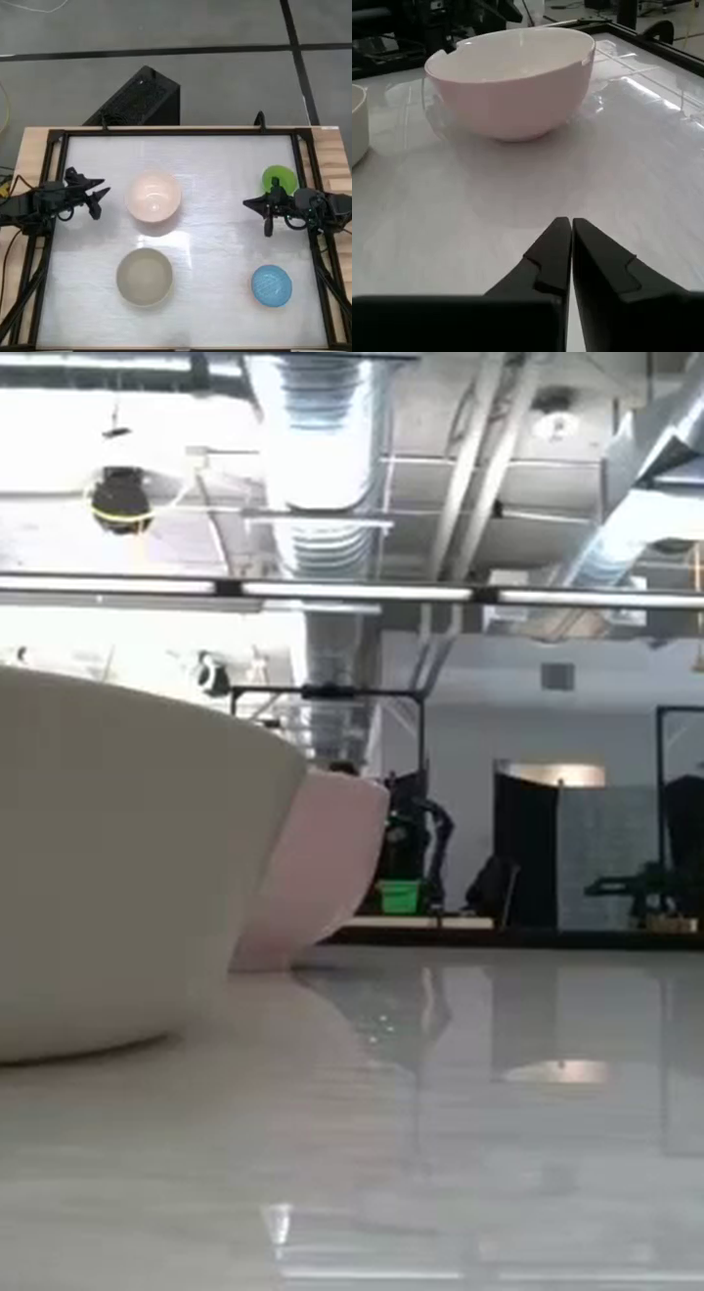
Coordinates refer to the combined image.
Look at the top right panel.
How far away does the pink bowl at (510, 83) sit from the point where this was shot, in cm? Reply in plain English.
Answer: In this image, the depth of the pink bowl at (510, 83) is roughly 28.8 centimetres.
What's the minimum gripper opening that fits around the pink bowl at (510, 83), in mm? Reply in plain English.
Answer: The pink bowl at (510, 83) is approximately 163 millimetres in width.
